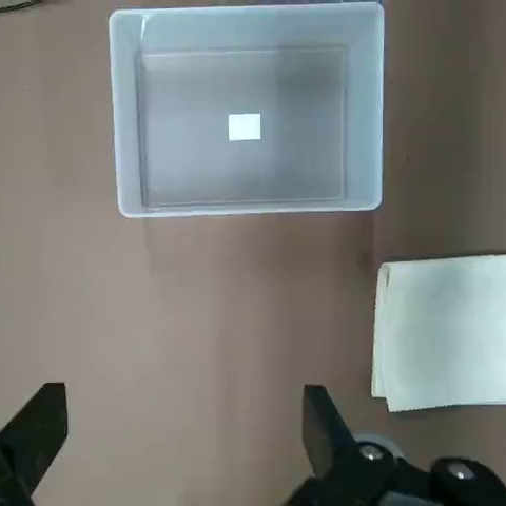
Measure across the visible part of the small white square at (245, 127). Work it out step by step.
Actual size: about 4.4 cm
Edges: (229, 127), (259, 127)
Size in the image = 259 - 229 = 30 px
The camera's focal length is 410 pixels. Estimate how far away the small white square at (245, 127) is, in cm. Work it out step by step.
Depth = focal length * actual size / size in the image = 410 * 4.4 / 30 = 60.1 cm
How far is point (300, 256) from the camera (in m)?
0.61
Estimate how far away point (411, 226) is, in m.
0.60
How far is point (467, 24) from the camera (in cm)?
56.7
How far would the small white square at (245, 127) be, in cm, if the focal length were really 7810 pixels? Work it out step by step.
Depth = focal length * actual size / size in the image = 7810 * 4.4 / 30 = 1145.5 cm
